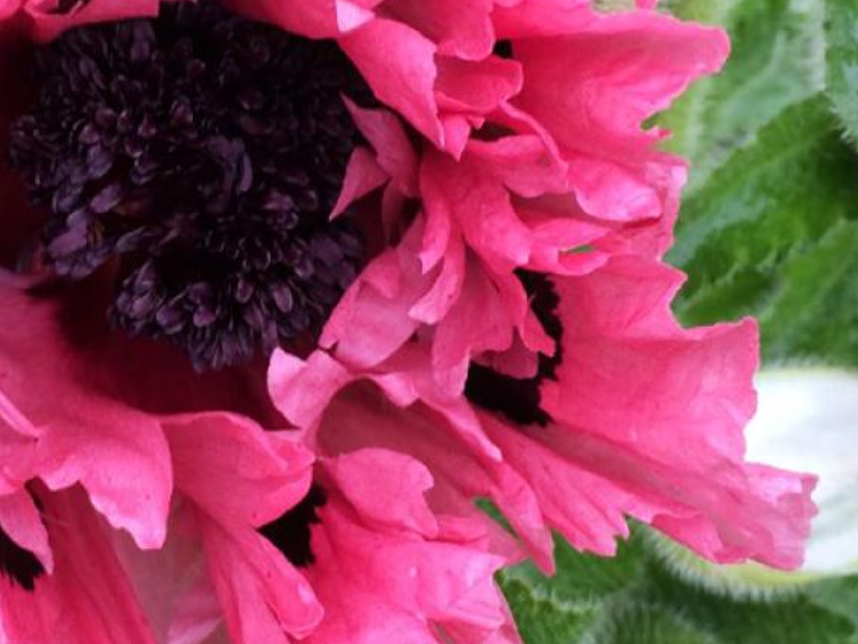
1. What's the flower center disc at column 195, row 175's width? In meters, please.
~0.035 m
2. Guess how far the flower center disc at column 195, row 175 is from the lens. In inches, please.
~11.4 in
